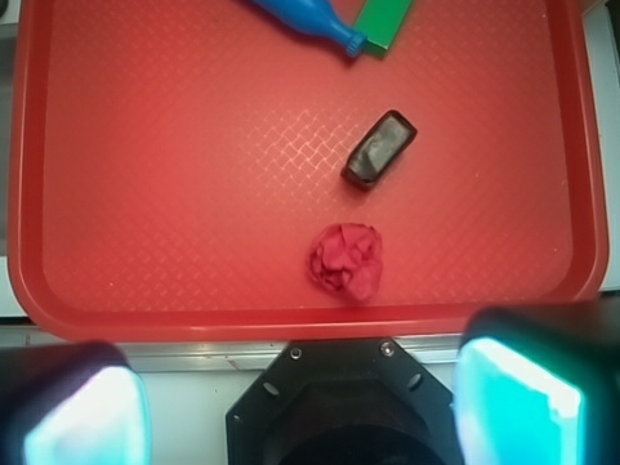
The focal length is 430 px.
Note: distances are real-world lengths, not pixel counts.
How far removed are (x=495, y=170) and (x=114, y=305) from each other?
30.0cm

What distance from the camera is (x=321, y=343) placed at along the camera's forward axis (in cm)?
29.0

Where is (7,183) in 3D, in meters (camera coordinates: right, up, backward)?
(-0.235, 0.038, -0.315)

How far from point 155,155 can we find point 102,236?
71 millimetres

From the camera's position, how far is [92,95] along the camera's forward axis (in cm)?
31.3

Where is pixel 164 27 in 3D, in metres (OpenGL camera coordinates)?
(-0.113, 0.158, -0.318)

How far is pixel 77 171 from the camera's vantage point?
12.17 inches

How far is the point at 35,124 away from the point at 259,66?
17.3 cm

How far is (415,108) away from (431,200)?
71 millimetres

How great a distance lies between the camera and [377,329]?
29.0cm

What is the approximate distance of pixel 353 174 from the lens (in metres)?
0.289

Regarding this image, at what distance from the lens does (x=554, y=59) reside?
0.324m

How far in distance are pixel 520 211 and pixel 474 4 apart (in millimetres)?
169

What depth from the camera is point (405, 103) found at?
320 millimetres

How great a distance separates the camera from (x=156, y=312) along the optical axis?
304mm

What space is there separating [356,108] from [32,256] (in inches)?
10.29

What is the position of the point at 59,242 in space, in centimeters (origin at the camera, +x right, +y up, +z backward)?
(-18.4, -0.8, -30.6)

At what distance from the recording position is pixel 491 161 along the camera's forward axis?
31.9 cm
